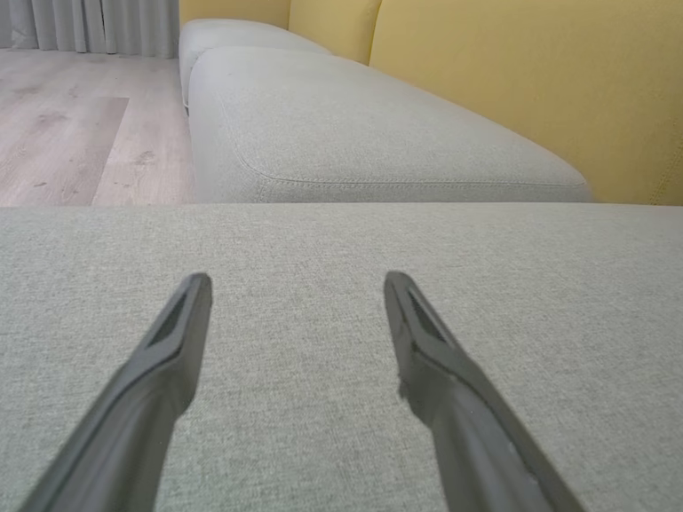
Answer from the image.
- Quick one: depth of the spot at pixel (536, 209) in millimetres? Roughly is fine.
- 418 millimeters
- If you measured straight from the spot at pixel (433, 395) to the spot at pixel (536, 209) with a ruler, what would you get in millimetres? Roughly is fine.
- 382 millimeters
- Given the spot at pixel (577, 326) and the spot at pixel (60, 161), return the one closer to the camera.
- the spot at pixel (577, 326)
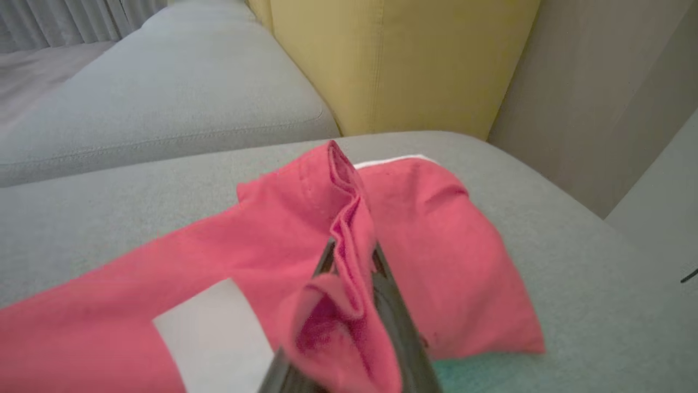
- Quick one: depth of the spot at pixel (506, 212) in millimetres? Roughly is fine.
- 243 millimeters
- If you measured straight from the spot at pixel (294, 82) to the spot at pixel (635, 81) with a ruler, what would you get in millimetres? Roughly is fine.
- 558 millimeters
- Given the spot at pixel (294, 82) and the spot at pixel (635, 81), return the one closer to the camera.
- the spot at pixel (635, 81)
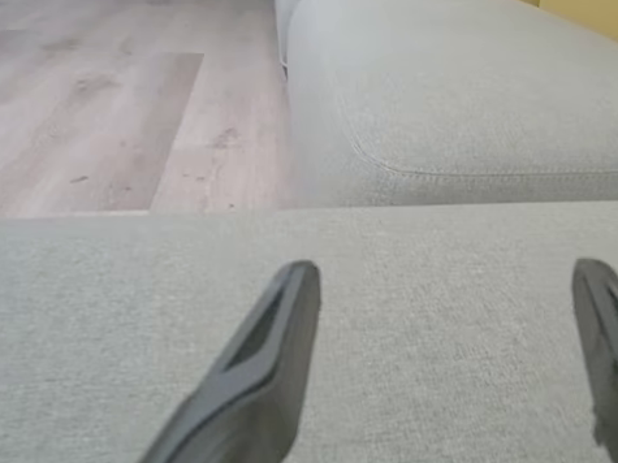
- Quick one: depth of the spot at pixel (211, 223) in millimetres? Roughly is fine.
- 386 millimeters
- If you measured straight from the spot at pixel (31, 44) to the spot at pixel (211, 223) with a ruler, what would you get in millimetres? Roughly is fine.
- 2218 millimeters
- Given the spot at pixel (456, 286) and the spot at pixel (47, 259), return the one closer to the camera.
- the spot at pixel (456, 286)
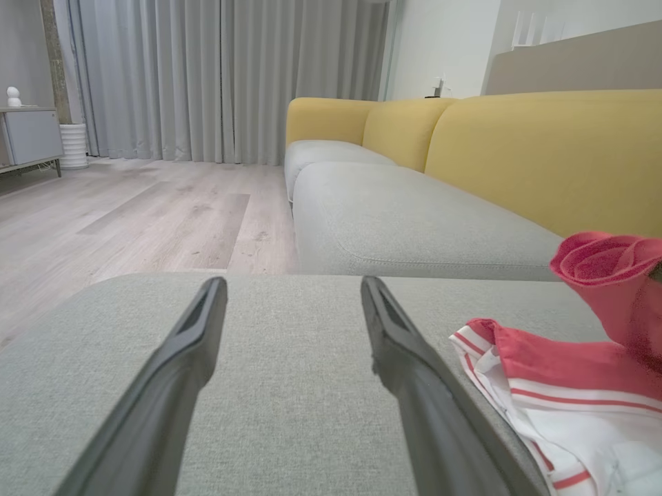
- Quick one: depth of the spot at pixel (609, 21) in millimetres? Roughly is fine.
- 1418 millimeters
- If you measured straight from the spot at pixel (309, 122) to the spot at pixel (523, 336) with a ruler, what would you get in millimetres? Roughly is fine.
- 2723 millimeters
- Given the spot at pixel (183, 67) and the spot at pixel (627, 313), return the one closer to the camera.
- the spot at pixel (627, 313)
